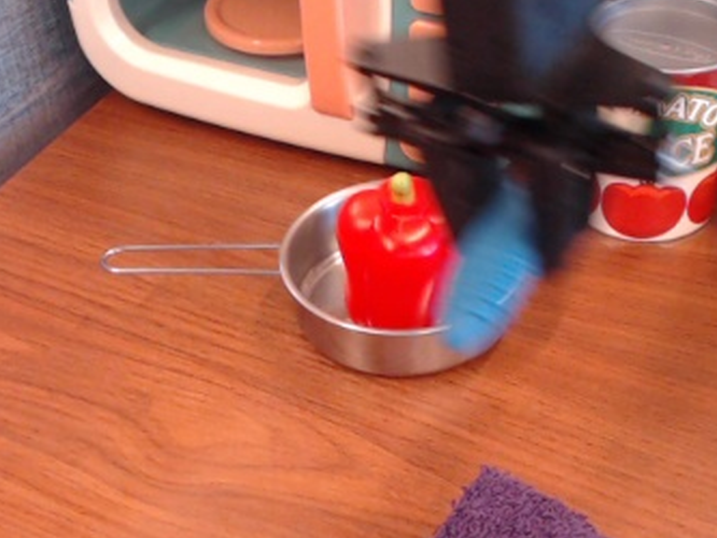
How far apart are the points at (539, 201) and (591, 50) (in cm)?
4.3
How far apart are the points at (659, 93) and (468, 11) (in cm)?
5.4
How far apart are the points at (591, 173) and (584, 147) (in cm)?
1.1
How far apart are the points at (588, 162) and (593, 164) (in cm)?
0.2
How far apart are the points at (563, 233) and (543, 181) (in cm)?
1.9
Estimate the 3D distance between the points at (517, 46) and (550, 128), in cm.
3.5
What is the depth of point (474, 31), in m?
0.346
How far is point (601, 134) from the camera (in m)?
0.365
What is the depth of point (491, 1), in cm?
33.5
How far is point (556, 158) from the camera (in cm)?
36.1
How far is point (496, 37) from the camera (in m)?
0.344
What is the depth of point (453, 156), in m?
0.385
